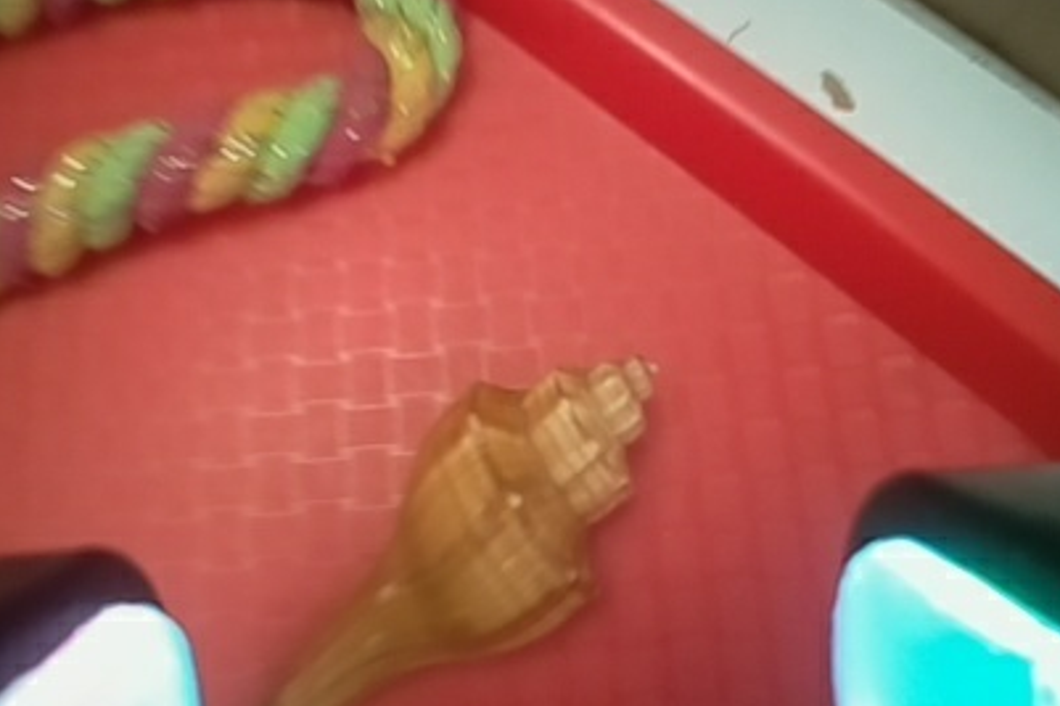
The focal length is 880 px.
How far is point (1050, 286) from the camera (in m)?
0.137
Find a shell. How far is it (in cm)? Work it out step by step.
Location: (479, 572)
Opposite edges: (395, 539), (546, 631)
Span in the image = √((546 − 395)² + (631 − 539)²) = 177 px
True span ≈ 2.5 cm
Depth = focal length × true span / span in the image = 880 × 2.5 / 177 = 12.4 cm
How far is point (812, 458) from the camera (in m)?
0.145
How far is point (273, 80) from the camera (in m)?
0.166
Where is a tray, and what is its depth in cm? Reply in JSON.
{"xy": [210, 405], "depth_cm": 14.8}
